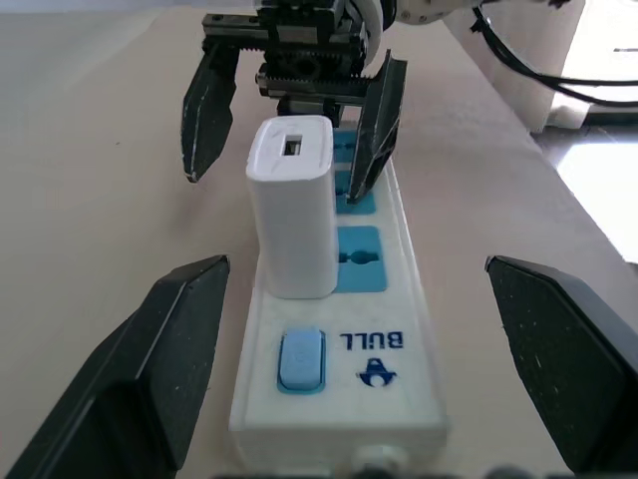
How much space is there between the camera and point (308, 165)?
0.108 metres

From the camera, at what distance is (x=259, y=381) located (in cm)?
11.4

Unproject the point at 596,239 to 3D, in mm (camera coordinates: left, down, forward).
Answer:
(-145, -1, 203)

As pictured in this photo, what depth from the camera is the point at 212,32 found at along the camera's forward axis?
0.618 ft

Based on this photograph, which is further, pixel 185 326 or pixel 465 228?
pixel 465 228

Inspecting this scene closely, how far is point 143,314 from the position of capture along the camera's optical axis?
6.9 centimetres

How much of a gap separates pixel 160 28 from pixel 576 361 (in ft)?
1.943

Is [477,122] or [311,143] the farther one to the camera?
[477,122]

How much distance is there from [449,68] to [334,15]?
0.253m

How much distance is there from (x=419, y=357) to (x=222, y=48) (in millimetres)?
168

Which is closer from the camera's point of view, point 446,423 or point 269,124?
point 446,423

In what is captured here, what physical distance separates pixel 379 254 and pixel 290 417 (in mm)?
67

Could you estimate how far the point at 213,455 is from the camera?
13.2 centimetres

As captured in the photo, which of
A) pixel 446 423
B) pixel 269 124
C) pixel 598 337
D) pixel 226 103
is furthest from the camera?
pixel 226 103

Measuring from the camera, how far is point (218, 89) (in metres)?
0.193

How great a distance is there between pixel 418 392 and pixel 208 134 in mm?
147

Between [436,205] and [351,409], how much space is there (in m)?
0.148

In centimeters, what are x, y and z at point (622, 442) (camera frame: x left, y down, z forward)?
(-4.7, 3.1, 6.0)

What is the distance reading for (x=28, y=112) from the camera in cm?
33.2

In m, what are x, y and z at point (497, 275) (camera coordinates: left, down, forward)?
(-0.045, 0.009, 0.098)

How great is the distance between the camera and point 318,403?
0.108m

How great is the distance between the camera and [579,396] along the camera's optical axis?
0.221ft

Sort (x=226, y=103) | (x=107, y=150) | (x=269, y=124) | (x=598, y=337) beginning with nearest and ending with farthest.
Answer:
(x=598, y=337) < (x=269, y=124) < (x=226, y=103) < (x=107, y=150)
